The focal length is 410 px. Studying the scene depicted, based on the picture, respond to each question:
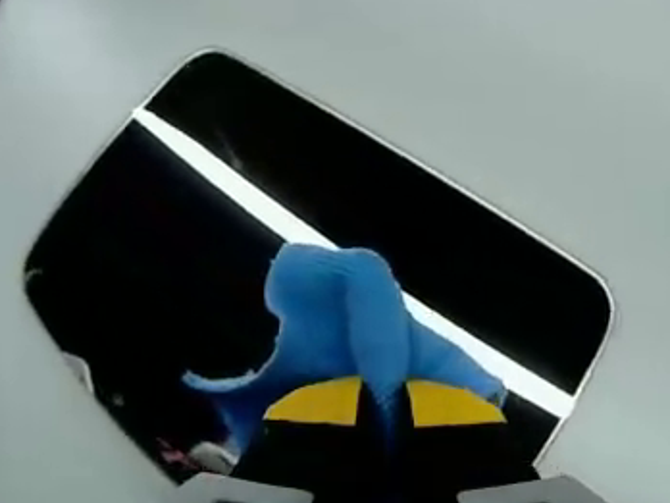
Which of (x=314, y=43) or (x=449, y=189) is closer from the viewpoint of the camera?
(x=449, y=189)

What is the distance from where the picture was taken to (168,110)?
176 millimetres

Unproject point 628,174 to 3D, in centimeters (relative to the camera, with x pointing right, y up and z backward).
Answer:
(13.3, 3.1, -14.8)

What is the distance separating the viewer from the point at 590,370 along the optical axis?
12.5 cm

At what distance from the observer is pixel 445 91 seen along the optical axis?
0.551 ft

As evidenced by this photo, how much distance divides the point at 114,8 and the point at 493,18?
24.9 centimetres

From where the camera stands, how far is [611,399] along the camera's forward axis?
0.415 ft

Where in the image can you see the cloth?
[337,313]

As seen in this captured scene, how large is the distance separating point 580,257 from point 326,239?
10.2 cm

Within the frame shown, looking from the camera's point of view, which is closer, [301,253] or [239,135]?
[301,253]

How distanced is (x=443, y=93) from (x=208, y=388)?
0.157 m

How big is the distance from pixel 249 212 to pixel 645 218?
17.2 centimetres

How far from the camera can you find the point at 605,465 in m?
0.120

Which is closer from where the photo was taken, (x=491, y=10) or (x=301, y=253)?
(x=301, y=253)

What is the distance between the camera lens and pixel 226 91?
0.174 meters

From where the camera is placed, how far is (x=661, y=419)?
0.120m

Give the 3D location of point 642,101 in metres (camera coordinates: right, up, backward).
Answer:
(0.159, 0.073, -0.156)

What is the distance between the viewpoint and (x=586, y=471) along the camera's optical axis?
0.121 meters
